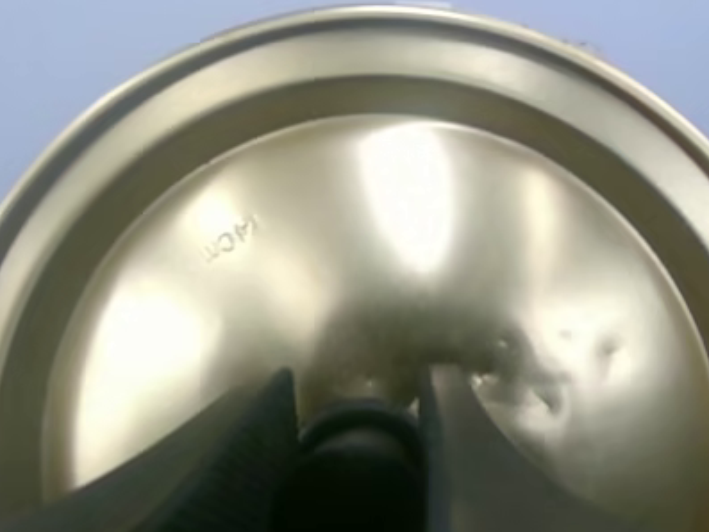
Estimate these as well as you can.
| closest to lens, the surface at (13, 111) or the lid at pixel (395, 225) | lid at pixel (395, 225) |
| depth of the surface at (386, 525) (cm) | 11.1 |
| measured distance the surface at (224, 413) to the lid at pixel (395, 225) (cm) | 5.8 |
